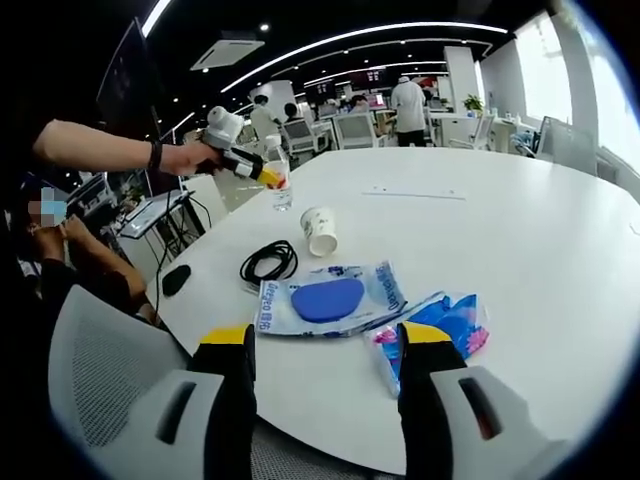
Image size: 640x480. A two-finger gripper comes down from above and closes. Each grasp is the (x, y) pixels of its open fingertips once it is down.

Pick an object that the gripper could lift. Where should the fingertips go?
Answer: [[300, 235], [340, 224]]

